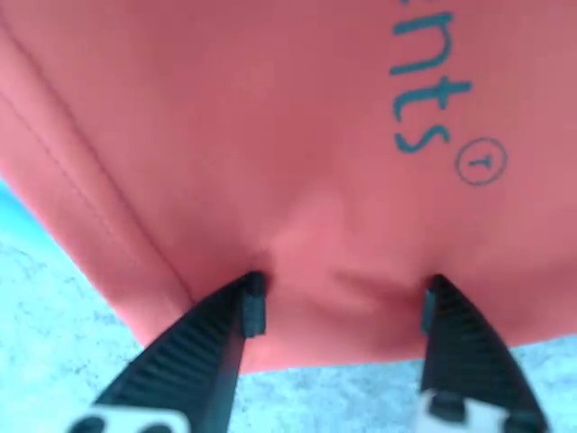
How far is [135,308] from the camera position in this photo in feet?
0.398

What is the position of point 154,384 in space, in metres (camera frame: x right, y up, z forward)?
(-0.028, -0.035, 0.085)

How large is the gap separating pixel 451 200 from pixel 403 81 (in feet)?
0.115

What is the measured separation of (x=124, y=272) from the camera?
0.378 feet

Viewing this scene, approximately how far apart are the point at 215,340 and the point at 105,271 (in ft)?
0.132

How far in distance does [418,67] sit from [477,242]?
5.2 cm

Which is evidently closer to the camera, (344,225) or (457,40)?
(457,40)

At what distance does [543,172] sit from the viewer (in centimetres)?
10.4

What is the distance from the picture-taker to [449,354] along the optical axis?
94 mm

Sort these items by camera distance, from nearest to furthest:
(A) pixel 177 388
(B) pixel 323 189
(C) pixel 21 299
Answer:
(A) pixel 177 388
(B) pixel 323 189
(C) pixel 21 299

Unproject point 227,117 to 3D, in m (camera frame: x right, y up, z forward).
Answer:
(-0.014, 0.024, 0.097)

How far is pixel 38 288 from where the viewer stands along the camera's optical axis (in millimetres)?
125

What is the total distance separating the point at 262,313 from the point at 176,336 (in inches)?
1.08

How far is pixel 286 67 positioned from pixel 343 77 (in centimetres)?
1.3

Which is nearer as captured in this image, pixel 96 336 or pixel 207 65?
pixel 207 65

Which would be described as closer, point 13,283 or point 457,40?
point 457,40

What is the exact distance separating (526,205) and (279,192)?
66mm

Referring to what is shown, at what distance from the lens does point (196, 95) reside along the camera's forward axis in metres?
0.094

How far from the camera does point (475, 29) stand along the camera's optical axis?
0.287ft

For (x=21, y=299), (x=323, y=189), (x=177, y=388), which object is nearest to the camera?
(x=177, y=388)

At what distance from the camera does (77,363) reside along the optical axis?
0.479ft

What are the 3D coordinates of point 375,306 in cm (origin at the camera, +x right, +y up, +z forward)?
(2.7, -2.7, 12.4)

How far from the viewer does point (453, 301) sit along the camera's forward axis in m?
0.110
